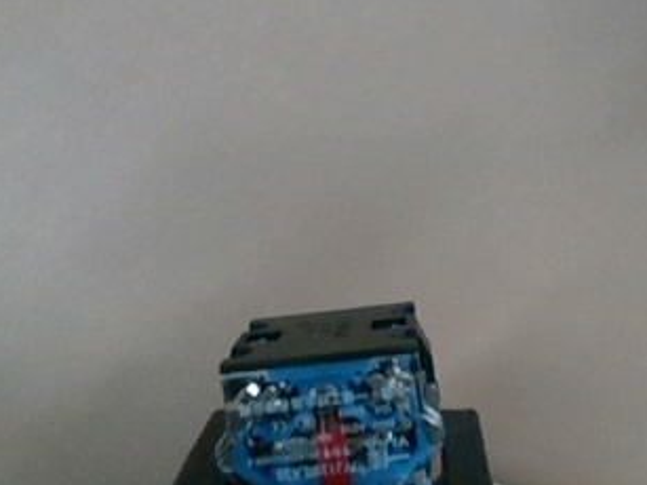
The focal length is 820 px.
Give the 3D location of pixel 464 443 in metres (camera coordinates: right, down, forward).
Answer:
(0.025, 0.035, 0.147)

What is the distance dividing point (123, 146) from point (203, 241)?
0.189 ft

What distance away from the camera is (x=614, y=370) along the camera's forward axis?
1.355ft

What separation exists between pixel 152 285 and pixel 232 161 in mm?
73

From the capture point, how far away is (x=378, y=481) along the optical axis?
0.14m

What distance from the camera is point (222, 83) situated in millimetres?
372

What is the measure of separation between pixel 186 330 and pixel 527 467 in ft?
0.62

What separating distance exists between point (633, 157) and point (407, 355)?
27.7cm

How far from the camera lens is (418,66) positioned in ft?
1.20

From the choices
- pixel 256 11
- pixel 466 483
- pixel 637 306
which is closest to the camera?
pixel 466 483

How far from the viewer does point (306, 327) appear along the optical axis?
0.16m

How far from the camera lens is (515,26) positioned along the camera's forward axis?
0.36m

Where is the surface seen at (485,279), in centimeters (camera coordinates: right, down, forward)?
(8.0, 1.8, 39.9)

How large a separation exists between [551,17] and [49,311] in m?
0.28

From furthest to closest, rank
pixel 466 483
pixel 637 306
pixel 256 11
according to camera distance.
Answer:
pixel 637 306 → pixel 256 11 → pixel 466 483

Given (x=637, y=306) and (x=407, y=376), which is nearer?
(x=407, y=376)

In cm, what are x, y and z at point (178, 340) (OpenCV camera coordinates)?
(-7.0, 4.7, 41.3)

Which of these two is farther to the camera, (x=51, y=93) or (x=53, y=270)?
(x=53, y=270)

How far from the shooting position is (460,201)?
0.39 m

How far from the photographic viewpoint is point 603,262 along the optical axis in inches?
15.54

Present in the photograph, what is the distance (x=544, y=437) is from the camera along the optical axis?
42.6 cm

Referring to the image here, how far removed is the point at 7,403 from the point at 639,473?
1.067 feet
